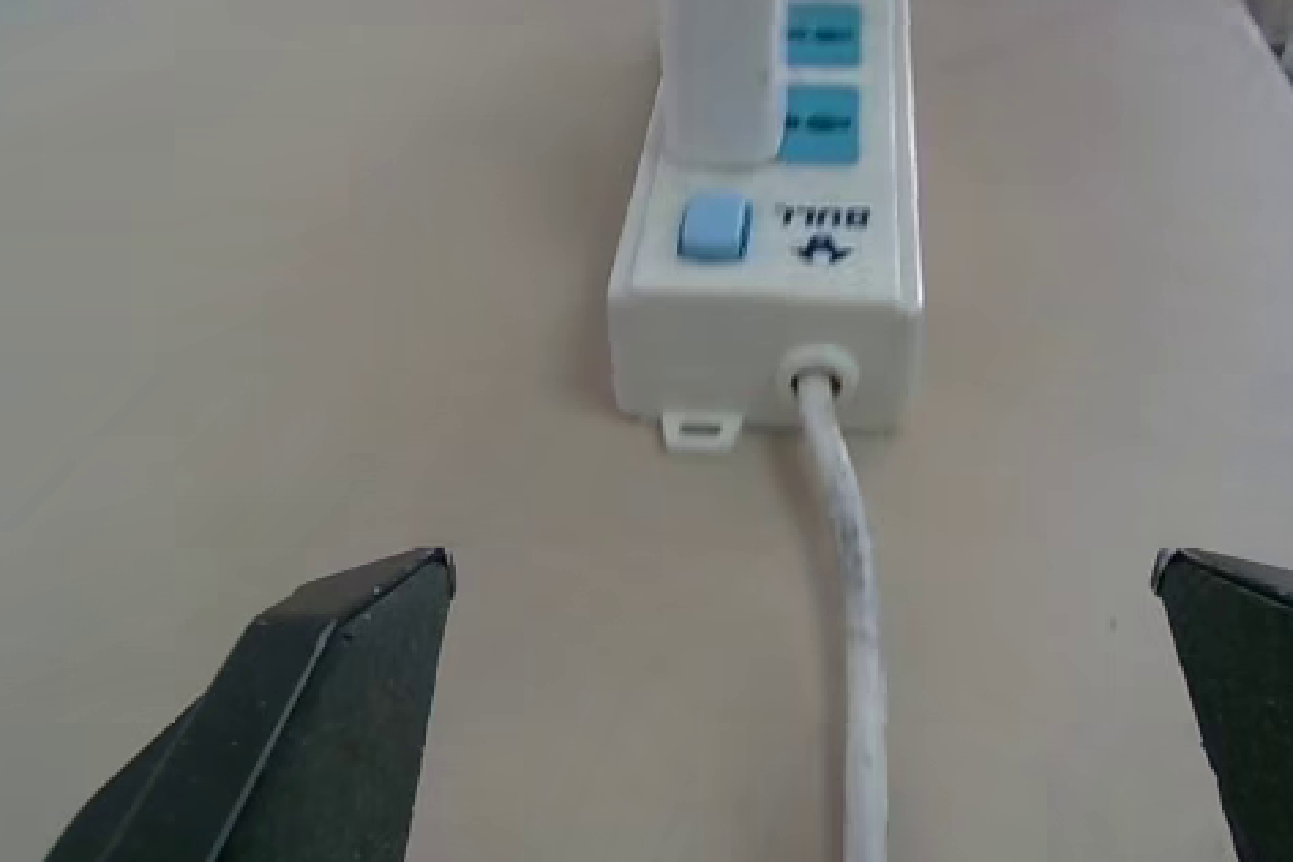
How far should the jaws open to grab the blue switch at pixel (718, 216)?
13 mm
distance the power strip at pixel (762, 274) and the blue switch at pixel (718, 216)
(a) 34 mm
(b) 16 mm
(b)
